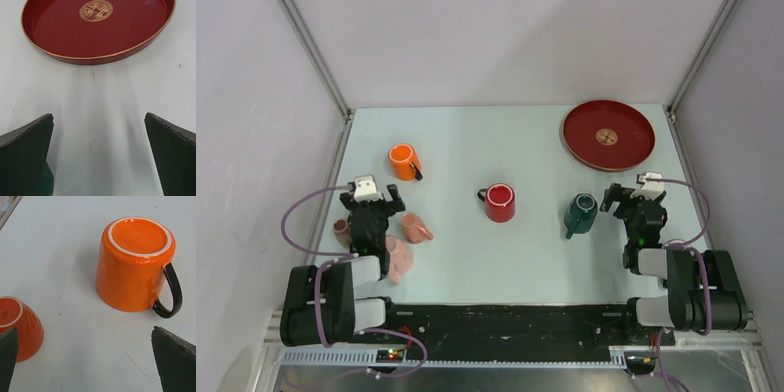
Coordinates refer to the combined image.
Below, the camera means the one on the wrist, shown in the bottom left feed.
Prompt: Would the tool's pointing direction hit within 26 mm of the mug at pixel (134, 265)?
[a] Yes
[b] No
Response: b

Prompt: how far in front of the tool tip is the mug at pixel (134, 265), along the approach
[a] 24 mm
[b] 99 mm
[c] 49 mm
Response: b

